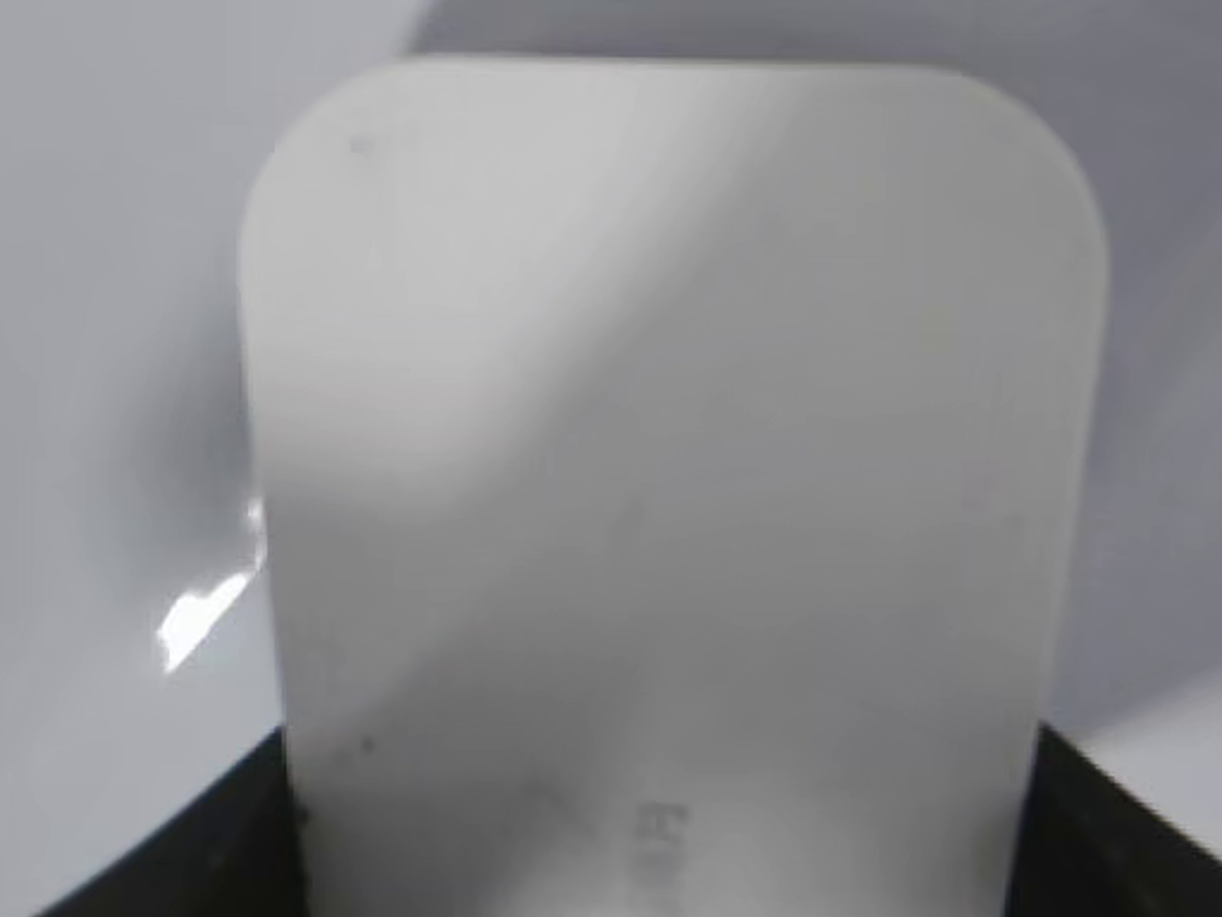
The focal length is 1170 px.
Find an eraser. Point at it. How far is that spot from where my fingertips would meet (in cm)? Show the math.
Where the fingertips would meet: at (650, 775), depth ≈ 12.1 cm
Eraser: at (671, 548), depth ≈ 8.8 cm
Ahead = object depth - fingertip depth = 8.8 - 12.1 = -3.3 cm
Right of the fingertips ≈ 0.2 cm
Down from the fingertips ≈ -2.4 cm
Total distance = √(ahead² + right² + down²) = √((-3.3)² + 0.2² + (-2.4)²) = 4.1 cm
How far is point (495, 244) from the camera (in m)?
0.080
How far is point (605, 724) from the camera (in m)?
0.094
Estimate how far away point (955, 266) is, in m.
0.080
